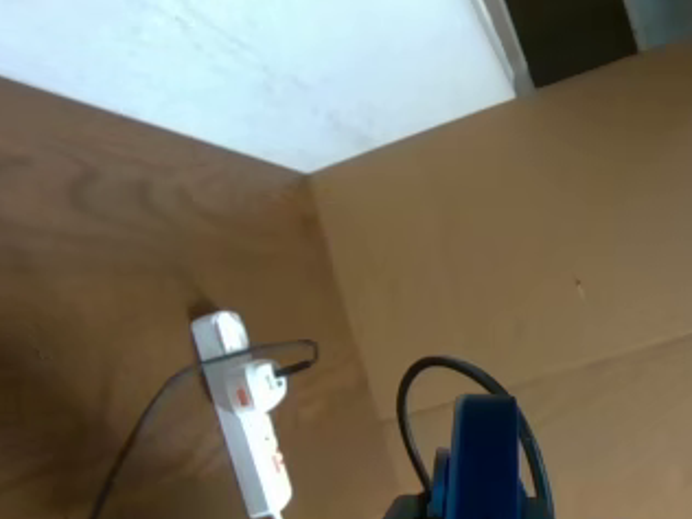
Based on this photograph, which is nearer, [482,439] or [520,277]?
[482,439]

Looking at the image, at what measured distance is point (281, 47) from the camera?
2.162ft

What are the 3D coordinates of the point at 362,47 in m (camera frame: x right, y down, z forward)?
(0.018, -0.204, 0.699)

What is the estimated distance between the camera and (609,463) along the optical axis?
0.97 m

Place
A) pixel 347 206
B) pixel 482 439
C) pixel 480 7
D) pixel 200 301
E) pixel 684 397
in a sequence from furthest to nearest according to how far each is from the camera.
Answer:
pixel 347 206 > pixel 684 397 > pixel 200 301 > pixel 480 7 > pixel 482 439

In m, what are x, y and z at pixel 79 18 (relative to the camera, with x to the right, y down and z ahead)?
(-0.183, -0.170, 0.547)

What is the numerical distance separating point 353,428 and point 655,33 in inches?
28.58

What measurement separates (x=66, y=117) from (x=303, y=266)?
442 mm

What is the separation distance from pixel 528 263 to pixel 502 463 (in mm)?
980

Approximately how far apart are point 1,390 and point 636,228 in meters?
0.79

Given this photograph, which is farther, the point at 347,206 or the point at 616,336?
the point at 347,206

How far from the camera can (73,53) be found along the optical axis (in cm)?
60.0

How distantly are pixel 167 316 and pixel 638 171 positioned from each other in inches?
25.86

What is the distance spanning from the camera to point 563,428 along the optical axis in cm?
100.1

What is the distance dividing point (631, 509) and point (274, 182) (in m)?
0.69

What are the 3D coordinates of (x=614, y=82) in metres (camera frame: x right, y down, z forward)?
(0.385, -0.257, 0.980)

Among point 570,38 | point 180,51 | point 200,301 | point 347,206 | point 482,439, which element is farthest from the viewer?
point 347,206

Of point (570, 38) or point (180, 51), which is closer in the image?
point (180, 51)

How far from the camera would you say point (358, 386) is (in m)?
1.10

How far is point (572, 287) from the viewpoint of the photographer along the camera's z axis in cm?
99.9

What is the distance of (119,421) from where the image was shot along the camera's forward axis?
0.60m

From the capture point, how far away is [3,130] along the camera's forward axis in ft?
1.96

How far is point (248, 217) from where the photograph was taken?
0.94 metres
